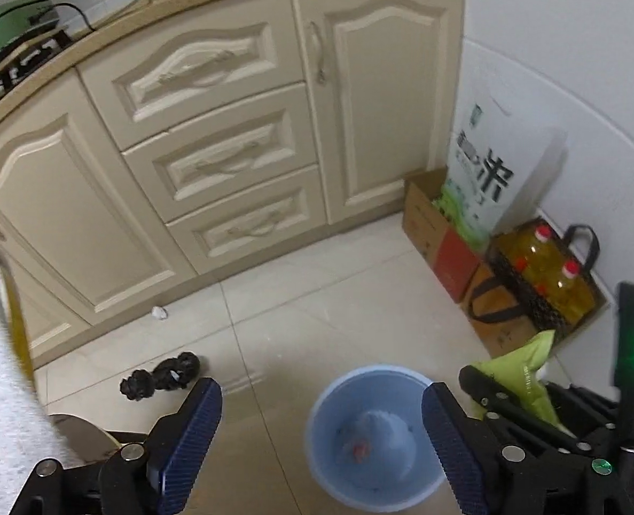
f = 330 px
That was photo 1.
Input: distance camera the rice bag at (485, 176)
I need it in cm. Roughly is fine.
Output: about 68 centimeters
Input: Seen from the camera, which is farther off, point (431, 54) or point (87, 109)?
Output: point (431, 54)
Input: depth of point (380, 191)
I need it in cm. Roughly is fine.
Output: about 86 centimeters
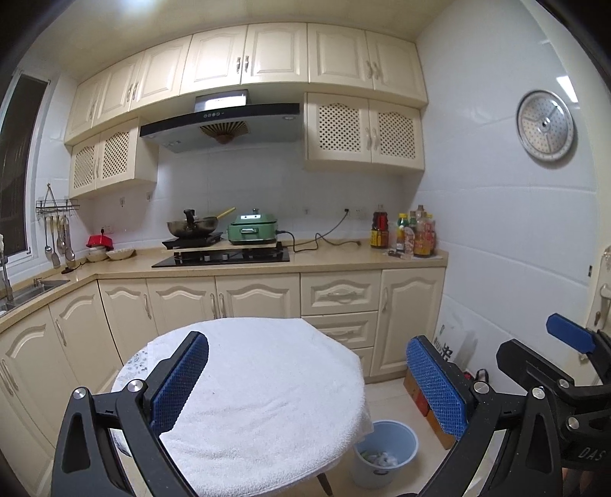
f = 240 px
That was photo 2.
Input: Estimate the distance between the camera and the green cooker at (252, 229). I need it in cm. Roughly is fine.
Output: about 131 centimeters
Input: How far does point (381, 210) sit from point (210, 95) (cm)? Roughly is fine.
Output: about 151 centimeters
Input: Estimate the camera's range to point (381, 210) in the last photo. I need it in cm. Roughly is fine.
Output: about 181 centimeters
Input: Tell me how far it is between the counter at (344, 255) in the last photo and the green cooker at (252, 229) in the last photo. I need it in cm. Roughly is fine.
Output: about 53 centimeters
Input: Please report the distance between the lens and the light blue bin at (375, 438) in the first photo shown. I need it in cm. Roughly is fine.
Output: about 62 centimeters
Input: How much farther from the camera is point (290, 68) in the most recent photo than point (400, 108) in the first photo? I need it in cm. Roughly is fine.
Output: 42 centimeters
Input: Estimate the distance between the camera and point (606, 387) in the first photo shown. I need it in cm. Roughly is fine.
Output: about 57 centimeters
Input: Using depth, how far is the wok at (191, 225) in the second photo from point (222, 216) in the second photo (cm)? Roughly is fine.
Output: about 29 centimeters
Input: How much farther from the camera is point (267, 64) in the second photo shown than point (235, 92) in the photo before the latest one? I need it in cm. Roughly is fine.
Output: 55 centimeters
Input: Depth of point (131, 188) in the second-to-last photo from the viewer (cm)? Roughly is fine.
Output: about 56 centimeters
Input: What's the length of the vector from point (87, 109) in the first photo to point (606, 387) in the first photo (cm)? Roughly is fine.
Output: about 124 centimeters
